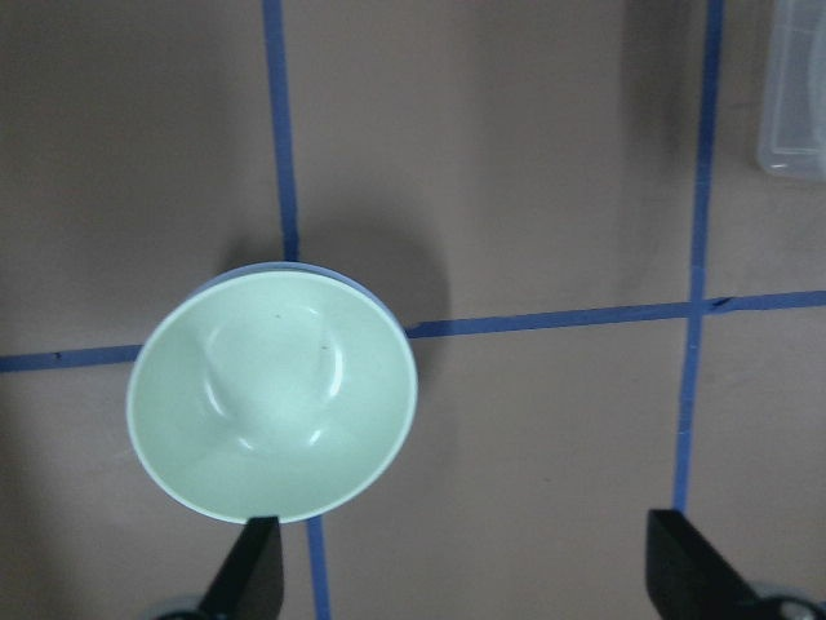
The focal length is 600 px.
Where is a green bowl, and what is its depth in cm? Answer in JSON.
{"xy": [271, 399], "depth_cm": 38.1}
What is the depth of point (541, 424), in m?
0.421
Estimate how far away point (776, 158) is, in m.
0.385
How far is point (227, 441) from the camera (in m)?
0.369
